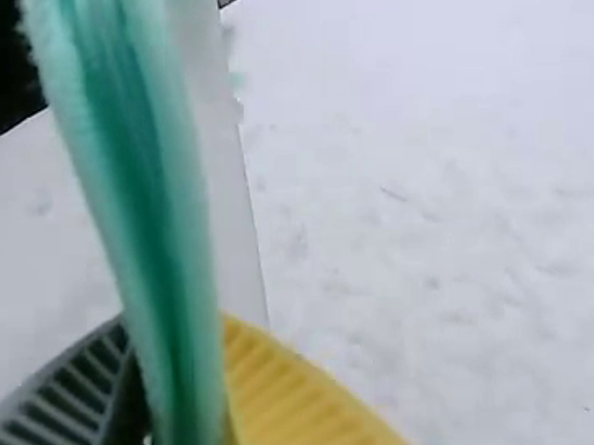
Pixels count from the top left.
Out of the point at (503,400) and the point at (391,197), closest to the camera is the point at (503,400).
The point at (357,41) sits 50.9 centimetres from the camera.
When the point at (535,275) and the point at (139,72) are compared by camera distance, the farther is the point at (535,275).
